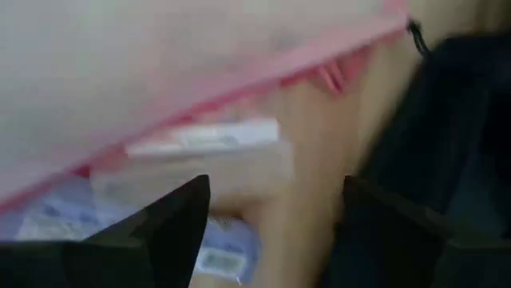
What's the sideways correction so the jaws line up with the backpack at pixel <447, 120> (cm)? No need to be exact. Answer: Estimate: 12 cm to the right.
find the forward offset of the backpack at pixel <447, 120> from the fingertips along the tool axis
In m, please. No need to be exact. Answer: 0.07 m ahead.
